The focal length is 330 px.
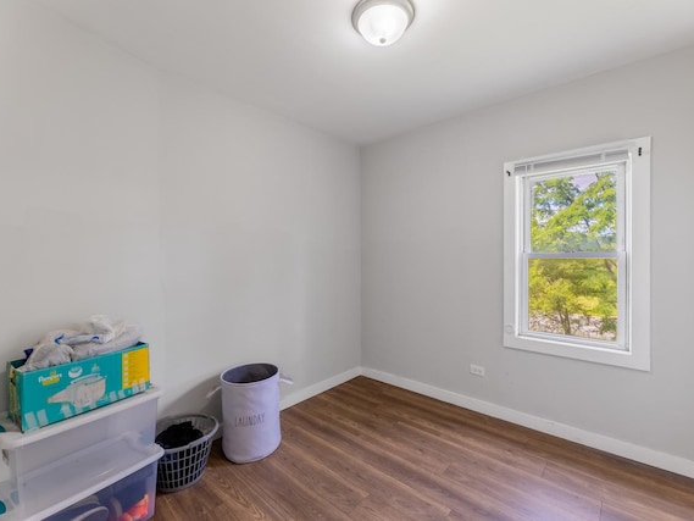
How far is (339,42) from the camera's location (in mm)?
1820

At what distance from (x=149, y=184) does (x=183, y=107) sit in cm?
57

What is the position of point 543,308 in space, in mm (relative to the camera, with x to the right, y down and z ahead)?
(1452, 351, 2406)

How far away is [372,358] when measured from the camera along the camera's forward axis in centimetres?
339

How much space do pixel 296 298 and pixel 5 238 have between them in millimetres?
1801

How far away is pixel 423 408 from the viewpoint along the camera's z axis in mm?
2723

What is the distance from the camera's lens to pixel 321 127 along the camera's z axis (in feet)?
9.75

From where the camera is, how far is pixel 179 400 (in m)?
2.14

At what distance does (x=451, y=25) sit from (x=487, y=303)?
6.18 ft

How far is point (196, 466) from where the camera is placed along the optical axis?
186cm

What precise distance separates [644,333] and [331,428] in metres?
2.11

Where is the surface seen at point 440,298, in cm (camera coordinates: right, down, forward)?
(82, 33, 286)

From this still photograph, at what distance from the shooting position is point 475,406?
2652 mm

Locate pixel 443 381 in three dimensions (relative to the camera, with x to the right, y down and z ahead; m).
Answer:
(0.84, 1.05, 2.86)

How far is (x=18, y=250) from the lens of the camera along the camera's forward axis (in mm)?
1546

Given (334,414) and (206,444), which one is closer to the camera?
(206,444)

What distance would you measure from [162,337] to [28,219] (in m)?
0.89

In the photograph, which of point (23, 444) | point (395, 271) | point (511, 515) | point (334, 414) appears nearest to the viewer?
point (23, 444)

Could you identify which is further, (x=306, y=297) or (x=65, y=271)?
(x=306, y=297)

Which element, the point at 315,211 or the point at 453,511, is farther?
the point at 315,211

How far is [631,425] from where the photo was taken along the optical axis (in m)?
1.99

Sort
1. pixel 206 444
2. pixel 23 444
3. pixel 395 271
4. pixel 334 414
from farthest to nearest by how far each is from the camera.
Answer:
pixel 395 271 > pixel 334 414 > pixel 206 444 > pixel 23 444

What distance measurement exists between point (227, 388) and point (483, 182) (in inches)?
93.5
